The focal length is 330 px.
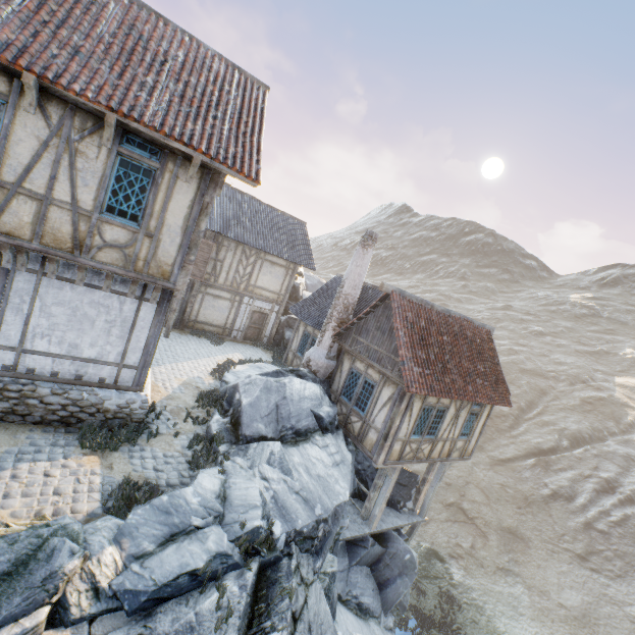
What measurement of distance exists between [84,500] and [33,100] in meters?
7.35

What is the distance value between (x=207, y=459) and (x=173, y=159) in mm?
7273

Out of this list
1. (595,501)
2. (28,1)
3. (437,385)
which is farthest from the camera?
(595,501)

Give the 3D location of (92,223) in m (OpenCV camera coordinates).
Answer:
(-4.64, -1.93, 6.75)

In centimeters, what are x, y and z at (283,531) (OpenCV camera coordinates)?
(-70, 449, 689)

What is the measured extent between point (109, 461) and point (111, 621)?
3.46 metres

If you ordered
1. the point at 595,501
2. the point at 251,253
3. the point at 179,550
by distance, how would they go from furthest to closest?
the point at 595,501 → the point at 251,253 → the point at 179,550

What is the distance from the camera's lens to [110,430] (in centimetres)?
835

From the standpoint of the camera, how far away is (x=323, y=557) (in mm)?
8227

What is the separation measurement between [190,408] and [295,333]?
8.71 metres

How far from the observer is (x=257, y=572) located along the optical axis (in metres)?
6.11

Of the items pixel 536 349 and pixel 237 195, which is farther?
pixel 536 349

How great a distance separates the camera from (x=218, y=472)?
26.1 feet

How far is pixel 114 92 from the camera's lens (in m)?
6.28

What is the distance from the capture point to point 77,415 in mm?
7973

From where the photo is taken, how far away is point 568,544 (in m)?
23.8

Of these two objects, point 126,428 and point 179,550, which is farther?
point 126,428

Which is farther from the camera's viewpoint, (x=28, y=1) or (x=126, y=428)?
(x=126, y=428)

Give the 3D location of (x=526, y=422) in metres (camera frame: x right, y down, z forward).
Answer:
(23.30, 11.69, 36.25)

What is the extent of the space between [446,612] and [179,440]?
19603 mm

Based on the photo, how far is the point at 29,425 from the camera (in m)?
7.54

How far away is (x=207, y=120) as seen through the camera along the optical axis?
24.4 ft

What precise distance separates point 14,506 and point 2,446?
5.70 ft
